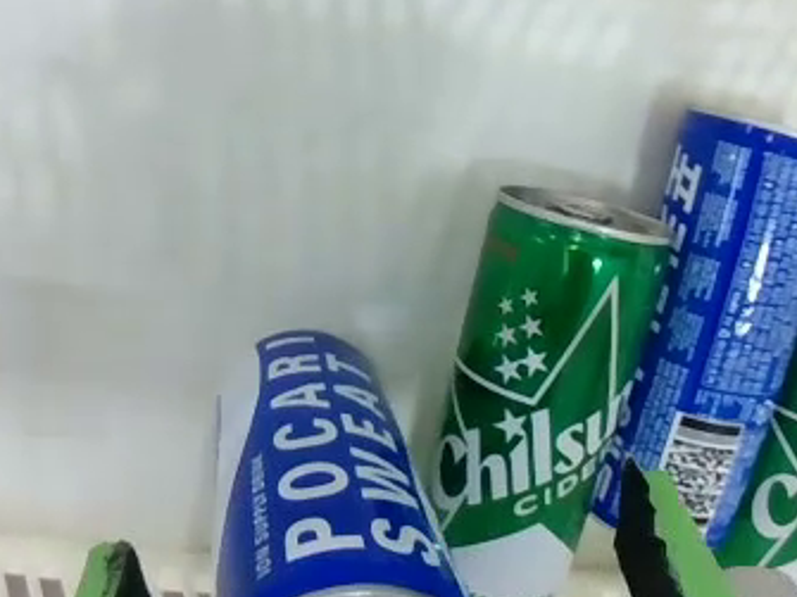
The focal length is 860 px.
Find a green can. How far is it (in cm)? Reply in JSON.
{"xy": [569, 267], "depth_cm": 21.5}
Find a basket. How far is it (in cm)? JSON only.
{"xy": [36, 55], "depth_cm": 22.9}
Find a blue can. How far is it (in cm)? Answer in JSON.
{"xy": [750, 196], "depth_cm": 21.7}
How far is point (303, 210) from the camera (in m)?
0.252
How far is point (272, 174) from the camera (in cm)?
24.7
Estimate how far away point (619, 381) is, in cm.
22.6
